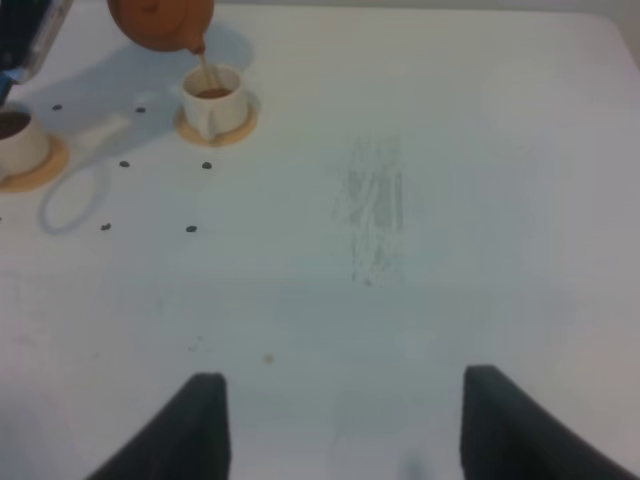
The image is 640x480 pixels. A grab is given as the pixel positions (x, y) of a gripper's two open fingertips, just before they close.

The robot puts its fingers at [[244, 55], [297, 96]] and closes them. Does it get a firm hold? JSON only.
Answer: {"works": false, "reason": "misses"}

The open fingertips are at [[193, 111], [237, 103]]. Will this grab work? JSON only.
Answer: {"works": false, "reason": "too_narrow"}

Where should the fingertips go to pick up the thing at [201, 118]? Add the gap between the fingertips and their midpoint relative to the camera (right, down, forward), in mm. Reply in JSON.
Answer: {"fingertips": [[171, 111], [259, 100]], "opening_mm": 77, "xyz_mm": [-94, -120, 541]}

